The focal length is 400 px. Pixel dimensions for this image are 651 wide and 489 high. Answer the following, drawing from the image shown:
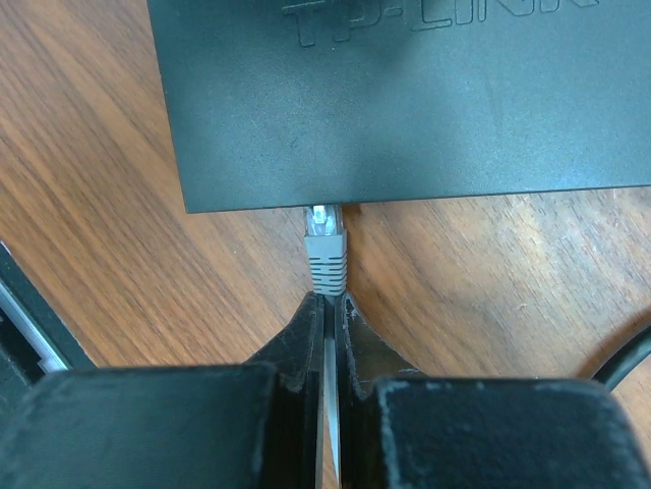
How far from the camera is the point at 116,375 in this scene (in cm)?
3.4

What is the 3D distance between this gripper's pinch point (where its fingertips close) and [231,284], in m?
0.041

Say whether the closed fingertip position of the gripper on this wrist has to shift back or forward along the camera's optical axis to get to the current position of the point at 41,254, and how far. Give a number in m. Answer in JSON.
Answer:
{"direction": "forward", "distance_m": 0.027}

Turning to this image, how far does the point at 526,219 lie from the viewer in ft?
0.436

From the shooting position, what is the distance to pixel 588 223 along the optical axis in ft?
0.425

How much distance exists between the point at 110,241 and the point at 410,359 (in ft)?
0.434

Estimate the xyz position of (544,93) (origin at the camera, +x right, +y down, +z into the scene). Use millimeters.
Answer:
(51, -38, 96)

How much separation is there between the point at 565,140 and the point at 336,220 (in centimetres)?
6.7

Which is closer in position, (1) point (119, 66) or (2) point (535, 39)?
(2) point (535, 39)

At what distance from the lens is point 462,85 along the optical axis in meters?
0.098

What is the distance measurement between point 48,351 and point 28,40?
5.57 inches

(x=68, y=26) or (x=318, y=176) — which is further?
(x=68, y=26)

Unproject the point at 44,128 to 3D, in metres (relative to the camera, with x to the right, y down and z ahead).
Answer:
(-0.119, -0.050, 0.162)

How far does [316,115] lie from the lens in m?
0.106

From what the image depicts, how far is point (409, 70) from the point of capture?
9.9cm

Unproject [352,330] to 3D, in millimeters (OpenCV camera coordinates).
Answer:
(5, 21, 106)

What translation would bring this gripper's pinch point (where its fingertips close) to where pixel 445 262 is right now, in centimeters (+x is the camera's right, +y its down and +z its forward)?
(4.1, -1.4, -0.8)

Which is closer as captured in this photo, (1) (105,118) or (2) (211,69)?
(2) (211,69)

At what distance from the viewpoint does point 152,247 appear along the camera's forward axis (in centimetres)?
16.4

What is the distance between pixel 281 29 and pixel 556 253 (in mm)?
110

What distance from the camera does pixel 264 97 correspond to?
10.7 cm

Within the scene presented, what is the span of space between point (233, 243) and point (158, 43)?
0.239 feet

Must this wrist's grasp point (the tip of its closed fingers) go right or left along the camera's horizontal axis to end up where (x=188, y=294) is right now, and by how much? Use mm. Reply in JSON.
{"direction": "left", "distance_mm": 59}

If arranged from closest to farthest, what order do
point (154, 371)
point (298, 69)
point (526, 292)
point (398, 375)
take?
point (154, 371), point (398, 375), point (298, 69), point (526, 292)

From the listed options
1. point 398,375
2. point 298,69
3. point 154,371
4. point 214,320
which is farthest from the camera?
point 214,320

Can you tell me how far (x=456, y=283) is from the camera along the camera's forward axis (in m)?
0.143

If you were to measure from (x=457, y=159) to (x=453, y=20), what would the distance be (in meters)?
0.033
